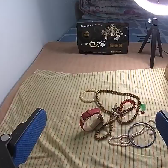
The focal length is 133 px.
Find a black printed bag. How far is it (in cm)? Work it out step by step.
Pixel: (103, 39)
Edges: (76, 38), (128, 38)
Apparent span = 128 − 76 = 52 px
True span ≈ 23.7 cm
Distance from the camera = focal length × true span ÷ apparent span = 133 × 23.7 ÷ 52 = 60.6 cm
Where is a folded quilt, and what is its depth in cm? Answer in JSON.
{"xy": [105, 3], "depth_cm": 112.7}
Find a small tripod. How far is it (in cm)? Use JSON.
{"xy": [154, 35], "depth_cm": 49.1}
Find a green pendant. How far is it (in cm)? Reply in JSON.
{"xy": [143, 107], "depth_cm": 35.1}
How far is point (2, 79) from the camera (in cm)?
39.0
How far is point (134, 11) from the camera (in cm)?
115.5
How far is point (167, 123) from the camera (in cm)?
8.1
